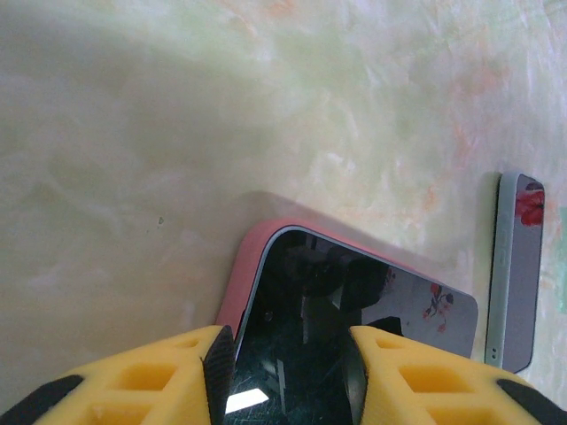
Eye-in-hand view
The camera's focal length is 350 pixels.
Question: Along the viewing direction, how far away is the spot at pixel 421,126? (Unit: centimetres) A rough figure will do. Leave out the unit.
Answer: 18

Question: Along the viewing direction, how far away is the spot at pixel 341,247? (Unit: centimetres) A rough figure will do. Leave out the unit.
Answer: 12

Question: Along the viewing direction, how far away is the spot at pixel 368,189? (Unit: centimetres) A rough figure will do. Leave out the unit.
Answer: 15

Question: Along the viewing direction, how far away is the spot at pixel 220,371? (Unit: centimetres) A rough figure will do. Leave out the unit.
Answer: 8

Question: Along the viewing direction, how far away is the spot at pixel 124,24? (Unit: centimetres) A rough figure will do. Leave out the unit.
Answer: 9

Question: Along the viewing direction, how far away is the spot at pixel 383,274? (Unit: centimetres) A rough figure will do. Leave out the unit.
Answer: 14

